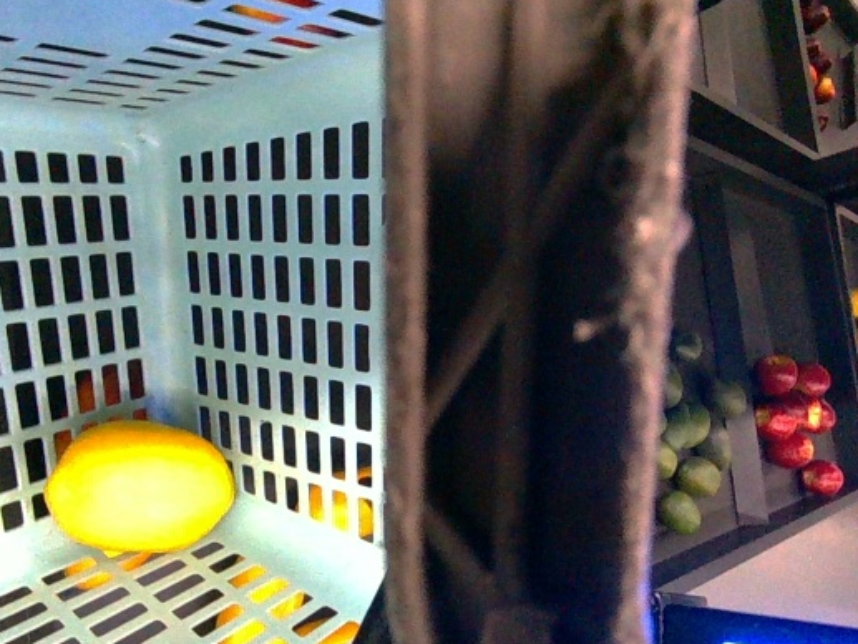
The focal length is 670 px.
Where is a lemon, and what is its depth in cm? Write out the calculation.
Position in the image: (143, 483)
Opposite edges: (45, 487), (234, 487)
Size in pixels = 234 − 45 = 189 px
True size ≈ 8.0 cm
Distance = focal length × true size / size in pixels = 670 × 8.0 / 189 = 28.4 cm
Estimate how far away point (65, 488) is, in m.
0.274
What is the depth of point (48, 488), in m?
0.279
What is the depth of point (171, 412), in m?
0.337
